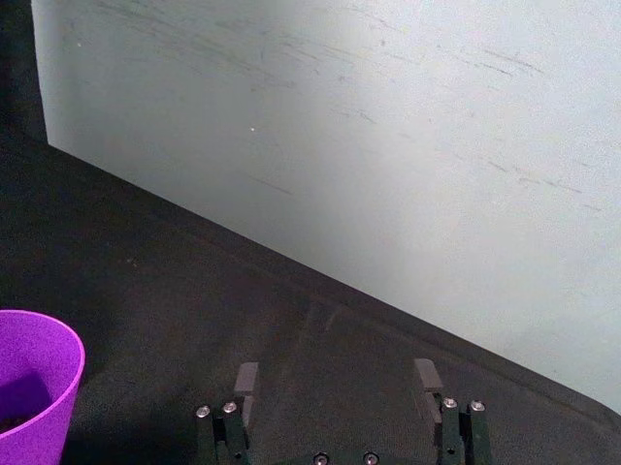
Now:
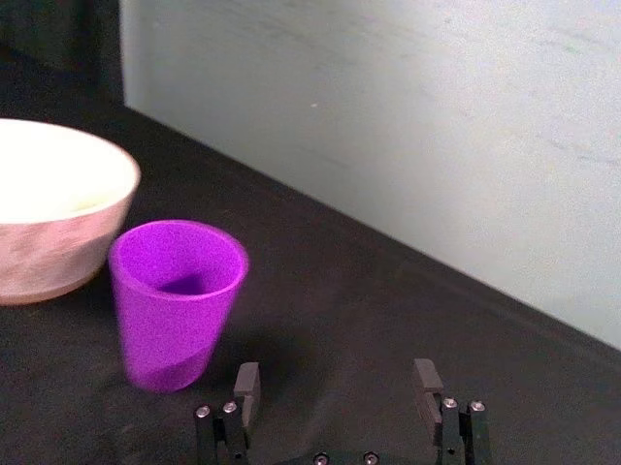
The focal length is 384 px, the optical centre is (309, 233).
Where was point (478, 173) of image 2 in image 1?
[424, 198]
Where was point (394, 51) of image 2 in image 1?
[331, 73]
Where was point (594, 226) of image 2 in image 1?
[541, 249]
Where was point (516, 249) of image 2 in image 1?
[467, 275]
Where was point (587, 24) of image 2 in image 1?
[519, 48]
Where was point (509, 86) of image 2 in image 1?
[449, 109]
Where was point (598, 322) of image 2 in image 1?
[552, 346]
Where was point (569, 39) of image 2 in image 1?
[503, 61]
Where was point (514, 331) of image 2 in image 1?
[457, 385]
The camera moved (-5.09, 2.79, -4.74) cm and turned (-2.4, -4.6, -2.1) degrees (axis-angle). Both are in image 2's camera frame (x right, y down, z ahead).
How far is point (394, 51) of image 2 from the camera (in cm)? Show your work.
Match in image 1: (331, 73)
Lens distortion: small
Without the rotation = (331, 73) rotated by (2.4, 4.6, 2.1) degrees = (369, 54)
Parallax in x = 369 - 394 = -25 px
Pixels from centre = 369 - 309 = 60 px
Depth = (focal length · move right - pixels from centre · move ahead) / parallax = (384 · (-5.09) - 60 · (-4.74)) / (-25) = (-1954.56 - (-284.4)) / (-25) = -1670.16 / (-25) = 66.8 cm
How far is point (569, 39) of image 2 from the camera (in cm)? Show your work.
Match in image 1: (503, 61)
Lens distortion: small
Without the rotation = (503, 61) rotated by (2.4, 4.6, 2.1) degrees = (555, 41)
Parallax in x = 555 - 569 = -14 px
Pixels from centre = 555 - 309 = 246 px
Depth = (focal length · move right - pixels from centre · move ahead) / parallax = (384 · (-5.09) - 246 · (-4.74)) / (-14) = (-1954.56 - (-1166.04)) / (-14) = -788.52 / (-14) = 56.3 cm
